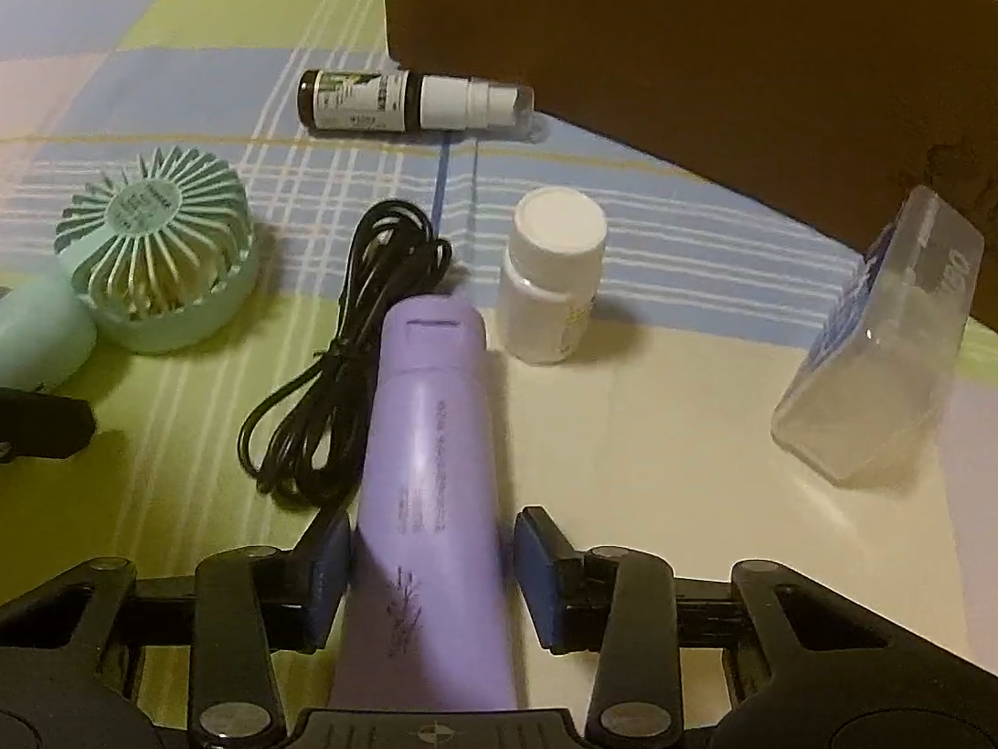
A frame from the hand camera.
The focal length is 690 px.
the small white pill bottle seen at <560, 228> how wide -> 2.6 centimeters
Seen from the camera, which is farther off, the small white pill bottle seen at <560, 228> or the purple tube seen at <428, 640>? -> the small white pill bottle
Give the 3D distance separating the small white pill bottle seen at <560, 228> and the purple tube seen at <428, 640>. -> 10.2 centimeters
